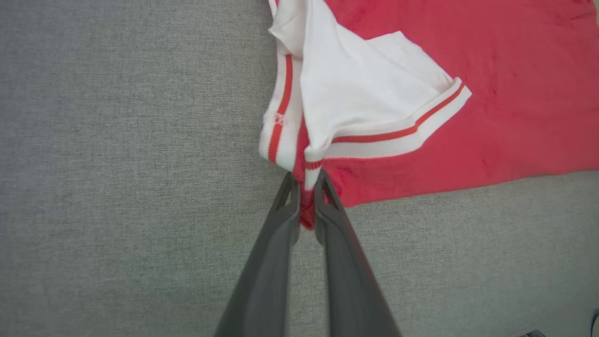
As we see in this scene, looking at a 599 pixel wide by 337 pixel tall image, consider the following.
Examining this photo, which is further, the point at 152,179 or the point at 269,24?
the point at 269,24

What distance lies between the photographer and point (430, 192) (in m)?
0.161

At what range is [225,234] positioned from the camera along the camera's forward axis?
13.2cm

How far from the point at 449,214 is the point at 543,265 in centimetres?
10.5

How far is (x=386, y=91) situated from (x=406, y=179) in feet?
0.205

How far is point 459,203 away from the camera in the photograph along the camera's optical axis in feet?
0.538

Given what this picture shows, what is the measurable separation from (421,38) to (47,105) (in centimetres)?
26.3

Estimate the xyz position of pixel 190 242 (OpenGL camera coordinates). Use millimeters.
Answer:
(-62, -47, -129)

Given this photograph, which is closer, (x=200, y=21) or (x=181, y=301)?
(x=181, y=301)

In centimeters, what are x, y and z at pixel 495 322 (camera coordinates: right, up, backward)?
(15.0, -12.4, -16.4)

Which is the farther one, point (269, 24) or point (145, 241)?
point (269, 24)

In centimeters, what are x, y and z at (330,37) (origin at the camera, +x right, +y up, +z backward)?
(1.6, 6.2, -11.5)

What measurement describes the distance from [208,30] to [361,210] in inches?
6.27

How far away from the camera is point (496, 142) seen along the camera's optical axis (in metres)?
0.177

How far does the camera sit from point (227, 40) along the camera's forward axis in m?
0.153

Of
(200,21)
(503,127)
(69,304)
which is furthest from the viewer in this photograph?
(503,127)

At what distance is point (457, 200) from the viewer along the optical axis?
0.164 m

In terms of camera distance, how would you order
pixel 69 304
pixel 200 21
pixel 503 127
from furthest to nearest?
1. pixel 503 127
2. pixel 200 21
3. pixel 69 304

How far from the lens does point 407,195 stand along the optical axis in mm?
157

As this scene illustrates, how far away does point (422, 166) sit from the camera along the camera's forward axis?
0.161 metres

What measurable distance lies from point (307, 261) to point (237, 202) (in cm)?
5.6

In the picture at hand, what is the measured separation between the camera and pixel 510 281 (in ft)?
0.550
